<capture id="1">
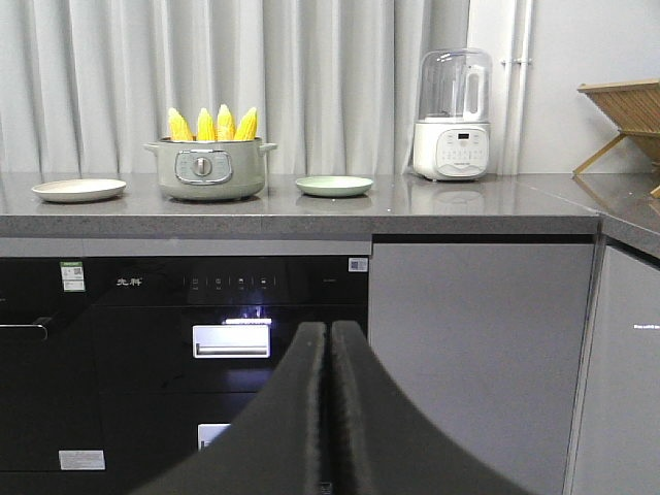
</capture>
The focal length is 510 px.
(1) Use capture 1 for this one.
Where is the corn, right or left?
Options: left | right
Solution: left
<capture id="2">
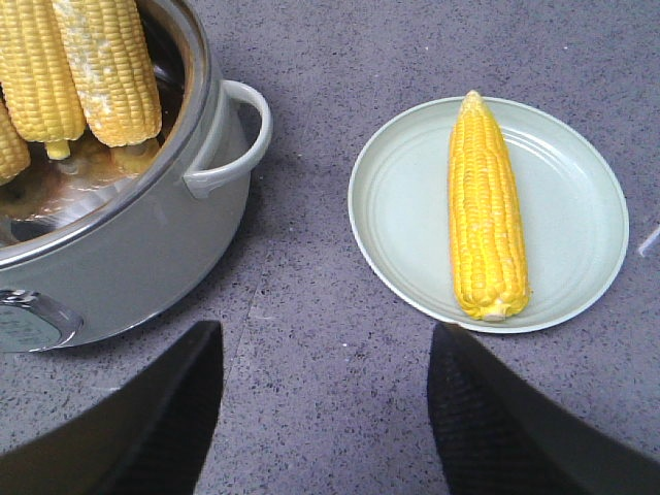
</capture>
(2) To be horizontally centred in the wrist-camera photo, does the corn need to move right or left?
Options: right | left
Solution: left
